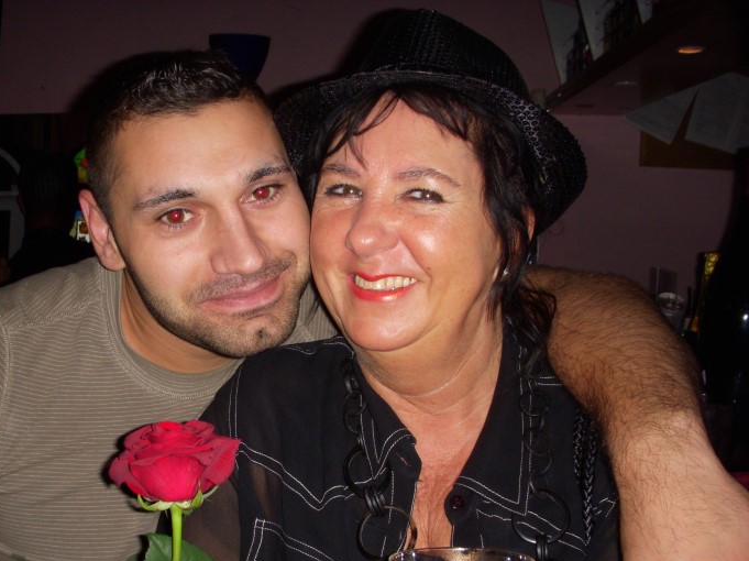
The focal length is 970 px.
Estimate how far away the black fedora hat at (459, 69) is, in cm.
78.1
